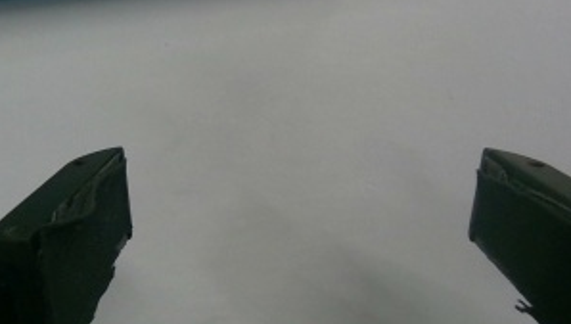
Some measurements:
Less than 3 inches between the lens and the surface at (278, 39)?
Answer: no
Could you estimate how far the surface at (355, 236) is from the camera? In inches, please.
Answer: 5.2
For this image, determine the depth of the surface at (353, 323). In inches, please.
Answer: 4.7
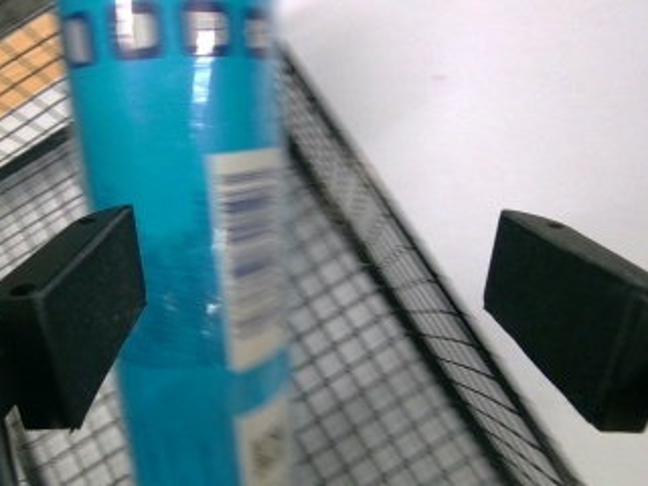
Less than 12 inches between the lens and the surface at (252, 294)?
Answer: yes
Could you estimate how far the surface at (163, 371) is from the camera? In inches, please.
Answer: 4.7
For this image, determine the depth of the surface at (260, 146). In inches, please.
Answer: 4.6
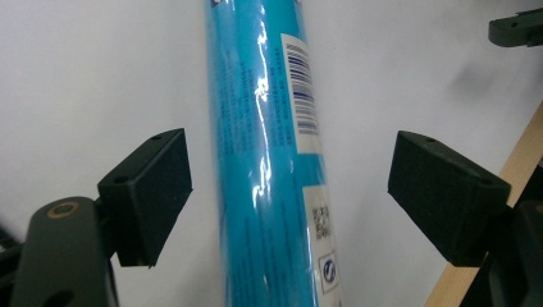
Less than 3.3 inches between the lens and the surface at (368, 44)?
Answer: no
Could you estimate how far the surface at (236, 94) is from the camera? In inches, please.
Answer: 5.2
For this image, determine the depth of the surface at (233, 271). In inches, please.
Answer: 4.8
